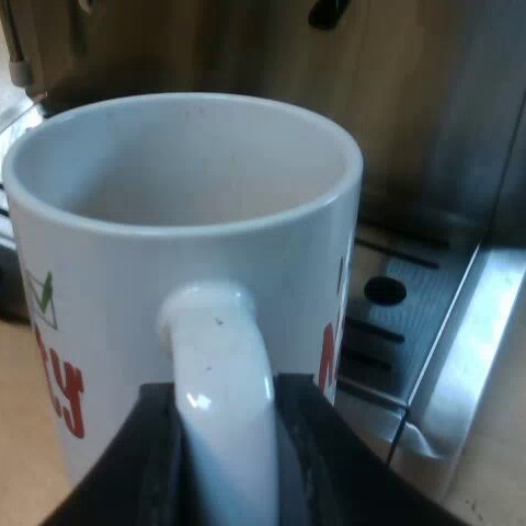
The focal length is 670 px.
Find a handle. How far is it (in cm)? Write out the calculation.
Pixel: (225, 393)
Endpoints: (181, 416), (273, 396)
Size in pixels = sqrt((273 - 181)^2 + (416 - 396)^2) = 94 px
Real size ≈ 1.4 cm
Distance from the camera = focal length * real size / size in pixels = 670 * 1.4 / 94 = 10.0 cm
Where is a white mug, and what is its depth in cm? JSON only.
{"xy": [132, 254], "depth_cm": 12.5}
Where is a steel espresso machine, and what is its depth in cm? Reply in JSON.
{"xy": [444, 88], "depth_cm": 29.4}
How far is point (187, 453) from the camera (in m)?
0.097
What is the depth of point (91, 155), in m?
0.179
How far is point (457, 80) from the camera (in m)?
0.289
